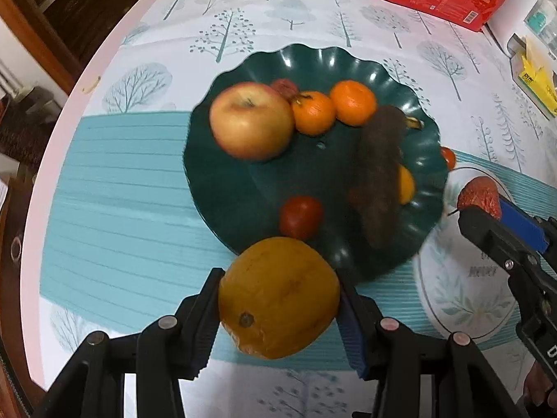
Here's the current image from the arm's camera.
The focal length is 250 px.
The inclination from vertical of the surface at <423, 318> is 90°.
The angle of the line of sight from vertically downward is 15°.
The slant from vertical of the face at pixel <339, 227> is 82°.
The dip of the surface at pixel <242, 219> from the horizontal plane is 27°.
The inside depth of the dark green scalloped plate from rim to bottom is 2.0 cm.
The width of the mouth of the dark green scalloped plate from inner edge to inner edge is 23.0 cm.
